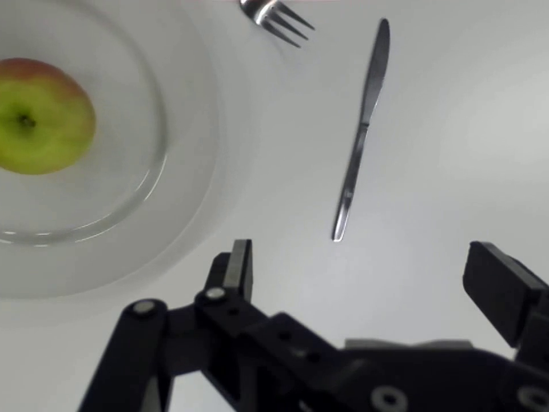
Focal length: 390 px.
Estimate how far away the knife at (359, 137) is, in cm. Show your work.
Actual size ≈ 20.8 cm
Opposite edges: (335, 241), (388, 22)
Size in pixels = √((388 − 335)² + (241 − 22)²) = 225 px
Depth = focal length × actual size / size in pixels = 390 × 20.8 / 225 = 36.1 cm
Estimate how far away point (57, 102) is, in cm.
22.0
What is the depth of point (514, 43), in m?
0.396
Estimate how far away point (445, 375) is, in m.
0.081
